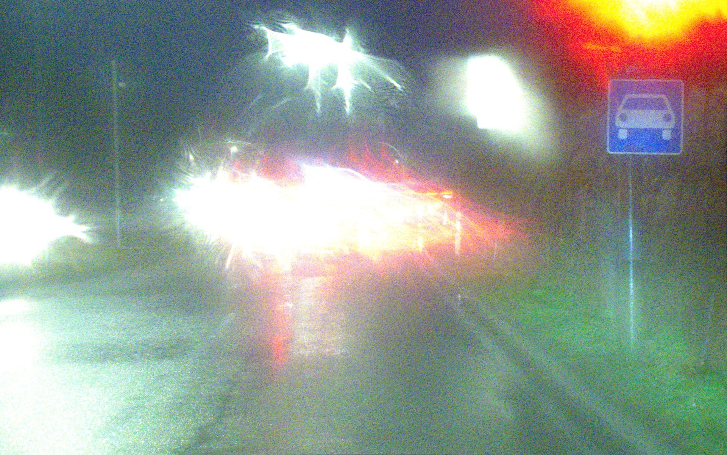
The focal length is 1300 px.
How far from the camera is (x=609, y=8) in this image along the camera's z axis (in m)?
10.3

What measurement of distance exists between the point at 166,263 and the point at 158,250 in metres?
1.57

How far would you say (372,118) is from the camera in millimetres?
71174

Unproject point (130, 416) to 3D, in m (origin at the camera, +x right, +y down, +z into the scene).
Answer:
(-1.60, 1.34, 9.02)

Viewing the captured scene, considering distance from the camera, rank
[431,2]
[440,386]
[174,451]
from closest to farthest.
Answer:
1. [174,451]
2. [440,386]
3. [431,2]

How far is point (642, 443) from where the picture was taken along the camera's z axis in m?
8.11

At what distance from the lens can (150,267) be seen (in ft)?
89.5

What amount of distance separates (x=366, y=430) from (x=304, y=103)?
206 feet

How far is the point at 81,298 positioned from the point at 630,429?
39.6 ft

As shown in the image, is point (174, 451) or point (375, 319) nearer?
point (174, 451)

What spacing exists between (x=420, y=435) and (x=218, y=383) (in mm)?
2636

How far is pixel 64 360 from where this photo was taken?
12.0m

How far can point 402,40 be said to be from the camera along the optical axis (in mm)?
24731

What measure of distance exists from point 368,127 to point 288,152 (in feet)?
15.1

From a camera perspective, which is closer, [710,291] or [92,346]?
[710,291]

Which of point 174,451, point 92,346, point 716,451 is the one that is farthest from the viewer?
point 92,346

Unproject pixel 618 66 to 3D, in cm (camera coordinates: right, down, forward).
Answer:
(207, -125, 1045)

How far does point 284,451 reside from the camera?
7.99 m

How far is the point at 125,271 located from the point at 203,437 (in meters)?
17.5

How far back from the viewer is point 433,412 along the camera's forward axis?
9.62 meters

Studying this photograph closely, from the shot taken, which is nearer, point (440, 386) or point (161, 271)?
point (440, 386)

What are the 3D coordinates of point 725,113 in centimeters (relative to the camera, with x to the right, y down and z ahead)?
(289, -86, 1029)

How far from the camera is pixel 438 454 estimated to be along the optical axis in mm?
7786
